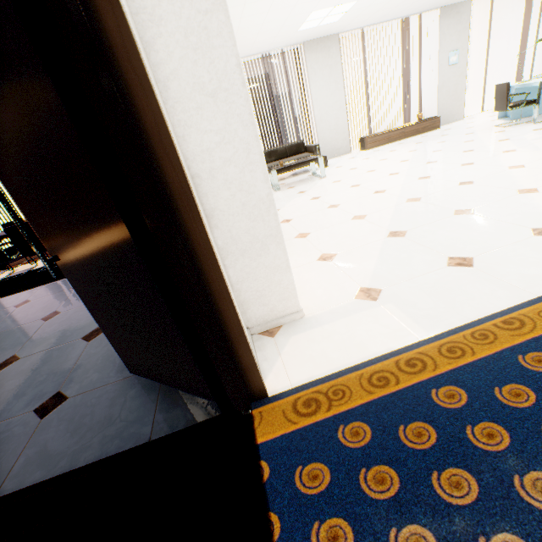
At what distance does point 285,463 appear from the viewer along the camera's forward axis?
43.1 inches

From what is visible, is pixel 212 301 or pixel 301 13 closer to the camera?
pixel 212 301

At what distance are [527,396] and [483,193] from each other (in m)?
2.76

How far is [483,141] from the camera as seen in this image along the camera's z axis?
5.31 meters

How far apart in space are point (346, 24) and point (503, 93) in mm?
3952

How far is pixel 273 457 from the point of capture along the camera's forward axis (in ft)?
3.69

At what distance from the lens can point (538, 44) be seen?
8812mm

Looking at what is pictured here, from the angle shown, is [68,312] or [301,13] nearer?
[68,312]

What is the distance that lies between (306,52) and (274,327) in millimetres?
8222

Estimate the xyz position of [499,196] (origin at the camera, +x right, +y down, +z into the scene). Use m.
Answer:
(2.42, -0.79, 2.87)

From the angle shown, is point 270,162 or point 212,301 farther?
point 270,162

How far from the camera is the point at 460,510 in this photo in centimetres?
85

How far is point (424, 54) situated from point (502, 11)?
305 ft

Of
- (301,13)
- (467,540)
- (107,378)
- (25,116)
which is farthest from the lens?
(301,13)

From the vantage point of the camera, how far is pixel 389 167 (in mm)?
5391

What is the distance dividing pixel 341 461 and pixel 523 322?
1.20 meters

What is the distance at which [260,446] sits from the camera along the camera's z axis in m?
1.18

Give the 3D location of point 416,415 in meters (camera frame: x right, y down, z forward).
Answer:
(0.61, 0.60, 1.13)

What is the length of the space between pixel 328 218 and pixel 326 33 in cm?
630

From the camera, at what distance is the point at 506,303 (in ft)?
5.11

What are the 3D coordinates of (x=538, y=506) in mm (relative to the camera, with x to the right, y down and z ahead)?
(807, 710, 819)

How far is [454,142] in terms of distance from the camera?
5.95m

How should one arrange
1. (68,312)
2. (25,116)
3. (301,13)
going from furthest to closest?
1. (301,13)
2. (68,312)
3. (25,116)
